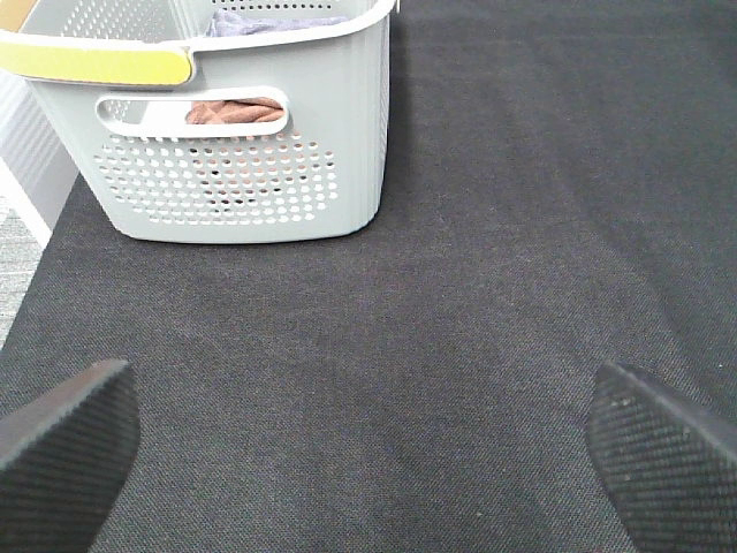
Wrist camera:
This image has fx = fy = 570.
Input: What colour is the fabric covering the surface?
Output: The fabric is black or very dark grey.
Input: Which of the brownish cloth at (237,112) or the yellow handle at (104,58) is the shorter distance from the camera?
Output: That's the yellow handle.
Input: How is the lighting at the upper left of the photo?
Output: Bright and overexposed
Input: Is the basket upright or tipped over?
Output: Upright
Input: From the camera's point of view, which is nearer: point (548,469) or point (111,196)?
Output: It's point (548,469).
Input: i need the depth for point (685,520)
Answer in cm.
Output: That's 9 centimeters.
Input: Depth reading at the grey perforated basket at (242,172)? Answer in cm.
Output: Roughly 37 centimeters.
